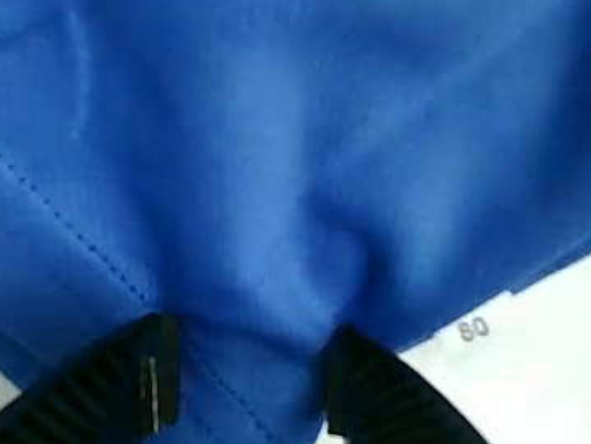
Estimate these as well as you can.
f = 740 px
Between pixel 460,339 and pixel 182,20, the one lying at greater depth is pixel 460,339.
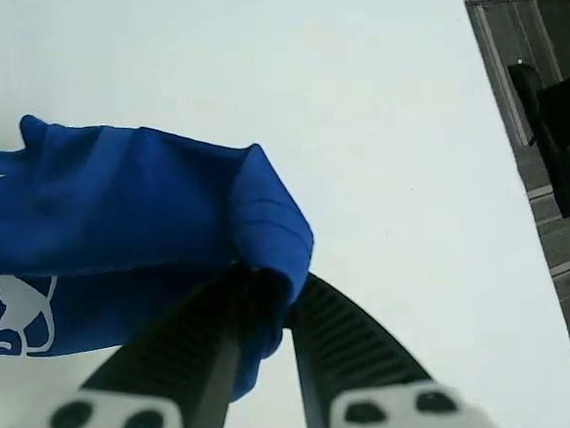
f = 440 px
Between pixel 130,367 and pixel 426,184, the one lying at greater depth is pixel 426,184.
